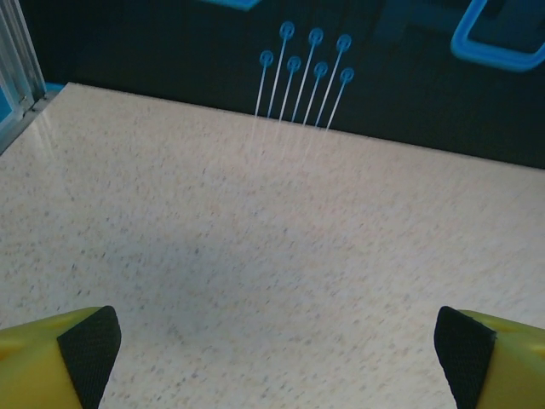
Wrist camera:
Does the camera see point <122, 214> from a shorter distance than point <333, 172>? Answer: Yes.
Does the camera see point <335, 167> from a shorter distance than point <195, 197>? Answer: No.
Does the camera see point <501, 49> from a shorter distance than point <543, 314>? Answer: No.
What's the depth to point <178, 372>? [cm] Answer: About 24.4 centimetres.
If I drew a straight line from point <501, 49> to point <333, 172>, how long would it be? [cm] Answer: About 26.5 centimetres.
What is the true 3D distance from point <543, 314> to point <335, 167>? [cm] Answer: About 27.9 centimetres.
dist point <178, 372> to point <195, 197>? [cm] Answer: About 17.8 centimetres.
